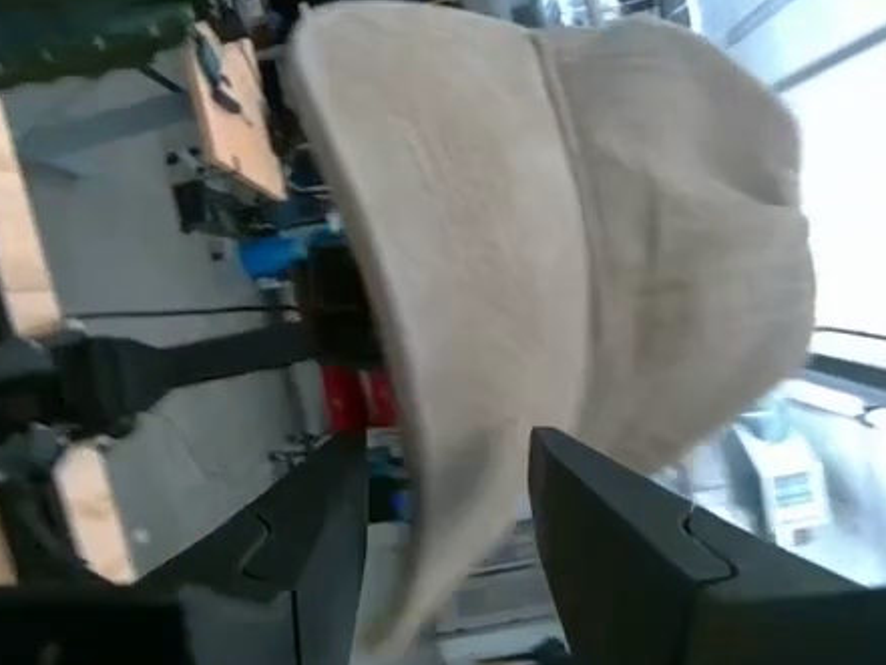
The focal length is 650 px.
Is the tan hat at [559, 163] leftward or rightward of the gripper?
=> right
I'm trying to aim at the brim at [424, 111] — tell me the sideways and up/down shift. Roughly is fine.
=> 0 in left, then 2 in up
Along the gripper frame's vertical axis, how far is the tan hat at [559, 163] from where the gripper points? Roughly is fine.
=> 2 in up
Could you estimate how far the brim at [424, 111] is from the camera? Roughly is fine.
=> 5 in
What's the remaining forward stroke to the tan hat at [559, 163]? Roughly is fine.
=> 2 in
